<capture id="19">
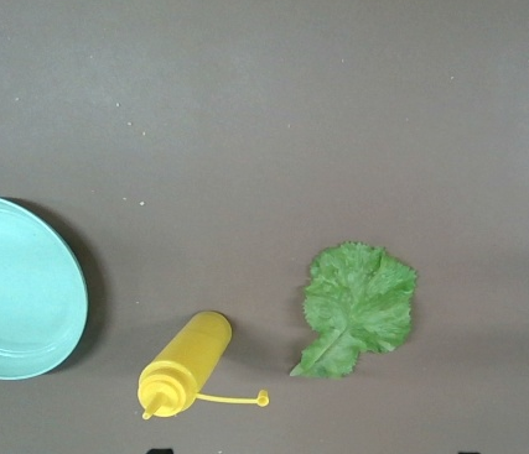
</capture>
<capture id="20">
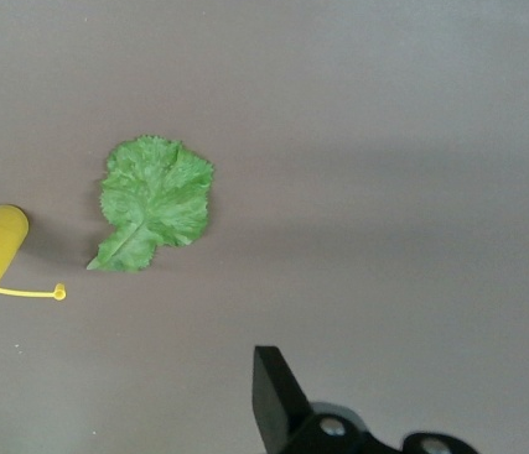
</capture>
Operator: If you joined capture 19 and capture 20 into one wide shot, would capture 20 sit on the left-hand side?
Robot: No.
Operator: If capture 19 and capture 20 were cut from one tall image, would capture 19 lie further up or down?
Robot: Up.
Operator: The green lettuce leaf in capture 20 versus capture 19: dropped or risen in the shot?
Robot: Risen.
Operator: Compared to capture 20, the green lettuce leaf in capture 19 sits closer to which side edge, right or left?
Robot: Right.
